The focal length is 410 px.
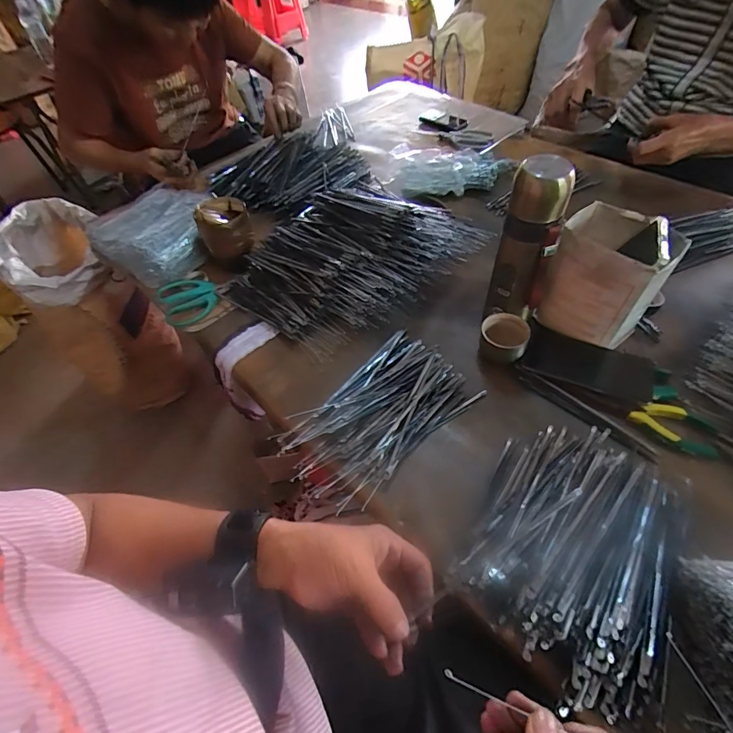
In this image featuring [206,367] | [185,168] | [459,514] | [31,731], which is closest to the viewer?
[31,731]

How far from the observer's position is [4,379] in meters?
1.473

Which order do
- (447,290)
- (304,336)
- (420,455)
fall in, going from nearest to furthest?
(420,455)
(304,336)
(447,290)

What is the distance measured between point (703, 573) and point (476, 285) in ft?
1.553

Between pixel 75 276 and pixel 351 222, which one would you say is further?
pixel 75 276

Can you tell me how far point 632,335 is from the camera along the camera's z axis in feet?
1.966

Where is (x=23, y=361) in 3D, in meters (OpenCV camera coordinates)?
(-1.264, -0.018, 1.511)

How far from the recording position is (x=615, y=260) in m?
0.473

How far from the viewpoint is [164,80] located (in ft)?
2.933

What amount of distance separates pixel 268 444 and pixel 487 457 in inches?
26.44

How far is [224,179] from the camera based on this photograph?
0.901 meters

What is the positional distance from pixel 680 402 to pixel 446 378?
0.292 m

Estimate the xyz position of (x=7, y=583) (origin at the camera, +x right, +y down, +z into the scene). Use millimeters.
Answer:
(-173, 105, 198)

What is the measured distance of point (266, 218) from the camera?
33.12 inches

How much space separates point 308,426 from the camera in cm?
53.3

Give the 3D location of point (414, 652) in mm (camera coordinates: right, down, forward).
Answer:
(47, 280, 401)

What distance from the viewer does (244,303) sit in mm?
676

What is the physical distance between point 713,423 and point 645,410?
0.080 metres

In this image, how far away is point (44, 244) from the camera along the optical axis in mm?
1123

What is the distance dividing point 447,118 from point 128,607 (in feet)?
4.177

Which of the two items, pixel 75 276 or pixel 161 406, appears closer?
pixel 75 276

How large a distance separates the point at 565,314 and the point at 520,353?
0.294 ft
